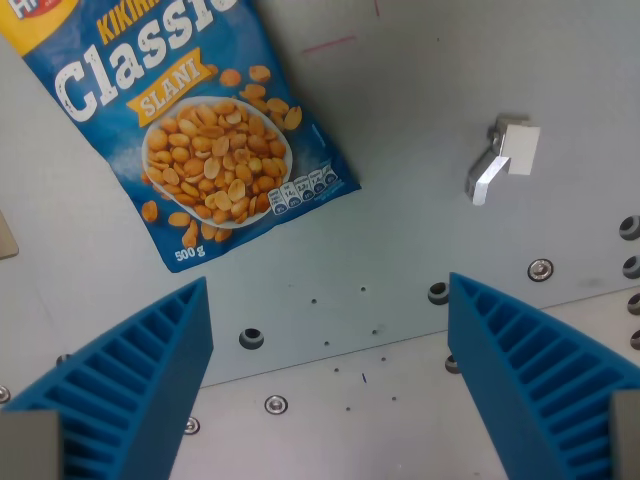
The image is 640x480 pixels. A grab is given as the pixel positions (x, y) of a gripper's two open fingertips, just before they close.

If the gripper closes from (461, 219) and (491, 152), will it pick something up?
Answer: No

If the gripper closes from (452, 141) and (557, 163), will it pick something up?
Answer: Yes

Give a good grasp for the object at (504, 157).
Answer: [[466, 150], [535, 174]]

